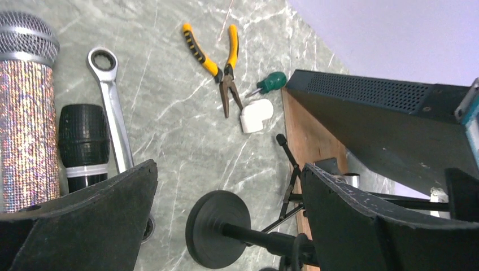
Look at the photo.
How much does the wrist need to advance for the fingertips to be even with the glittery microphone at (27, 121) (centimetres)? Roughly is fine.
Around 6 cm to go.
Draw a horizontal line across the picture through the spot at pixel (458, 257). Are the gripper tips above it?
Yes.
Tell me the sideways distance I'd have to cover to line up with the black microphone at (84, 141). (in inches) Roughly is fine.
Probably 6 in left.
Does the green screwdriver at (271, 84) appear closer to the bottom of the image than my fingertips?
No.
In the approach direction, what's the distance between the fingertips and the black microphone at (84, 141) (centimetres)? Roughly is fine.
It's 6 cm.
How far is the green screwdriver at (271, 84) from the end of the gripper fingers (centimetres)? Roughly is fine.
33 cm.
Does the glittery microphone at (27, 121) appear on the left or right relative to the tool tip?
My answer: left.
